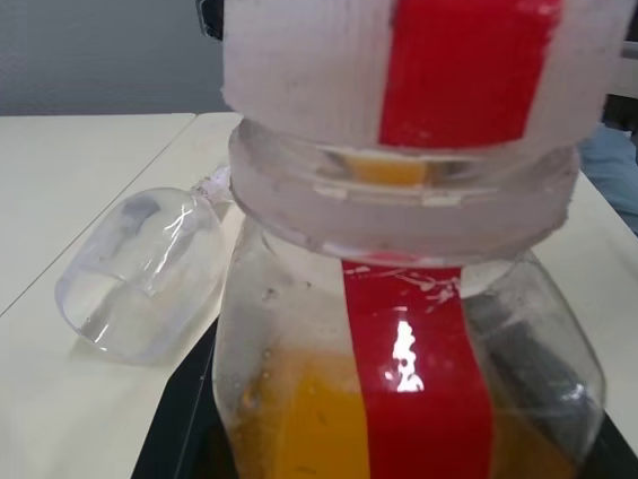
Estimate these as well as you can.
- depth reading for the surface at x=158, y=332: 22.6cm
- the surface at x=23, y=332 depth estimate: 24.3cm
- camera-to-surface at x=503, y=71 distance: 6.5cm
- the surface at x=315, y=18 distance to camera: 6.2cm
